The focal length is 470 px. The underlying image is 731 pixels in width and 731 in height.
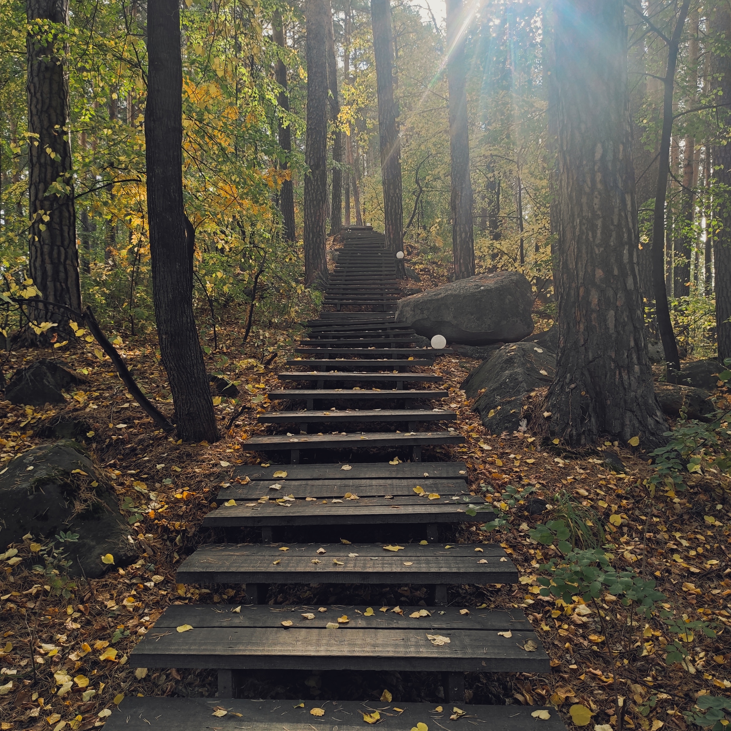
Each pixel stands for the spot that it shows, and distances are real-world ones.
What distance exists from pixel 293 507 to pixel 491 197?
1688 centimetres

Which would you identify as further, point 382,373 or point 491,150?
point 491,150

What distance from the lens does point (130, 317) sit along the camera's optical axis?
21.6 feet

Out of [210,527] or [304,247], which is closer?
[210,527]

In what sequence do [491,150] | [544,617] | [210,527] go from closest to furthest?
[544,617] < [210,527] < [491,150]

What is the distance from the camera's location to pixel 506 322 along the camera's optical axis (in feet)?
23.7

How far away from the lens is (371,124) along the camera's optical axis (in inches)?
617

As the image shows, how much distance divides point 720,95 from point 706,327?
18.1 ft

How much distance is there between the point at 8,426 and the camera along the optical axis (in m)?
4.36

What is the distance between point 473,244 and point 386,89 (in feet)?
17.7

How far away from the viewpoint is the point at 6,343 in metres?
5.68

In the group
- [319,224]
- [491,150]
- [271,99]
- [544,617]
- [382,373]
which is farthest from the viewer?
[491,150]

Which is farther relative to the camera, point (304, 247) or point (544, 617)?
point (304, 247)

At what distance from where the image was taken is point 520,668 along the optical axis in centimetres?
222

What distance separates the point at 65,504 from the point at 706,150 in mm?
18444

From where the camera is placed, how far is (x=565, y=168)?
4.32 metres

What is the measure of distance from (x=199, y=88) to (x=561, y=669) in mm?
5850

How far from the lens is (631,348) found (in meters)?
4.12

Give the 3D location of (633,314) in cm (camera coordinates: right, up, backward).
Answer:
(234, 44, -414)

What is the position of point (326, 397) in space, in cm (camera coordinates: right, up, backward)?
(-40, -33, -486)

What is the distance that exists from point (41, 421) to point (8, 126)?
505 inches

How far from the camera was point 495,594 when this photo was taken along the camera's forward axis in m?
2.82

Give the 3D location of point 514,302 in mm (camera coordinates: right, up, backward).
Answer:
(2272, 968, -7254)
